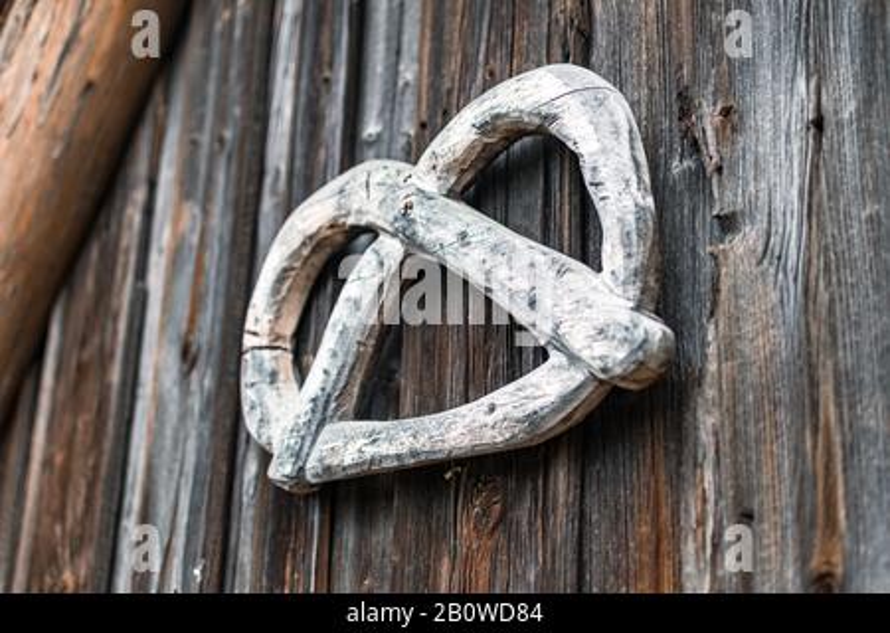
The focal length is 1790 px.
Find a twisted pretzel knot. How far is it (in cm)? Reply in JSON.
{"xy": [475, 252], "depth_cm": 167.0}
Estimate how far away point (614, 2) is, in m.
1.73
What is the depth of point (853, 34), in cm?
155.4
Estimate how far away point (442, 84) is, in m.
1.86
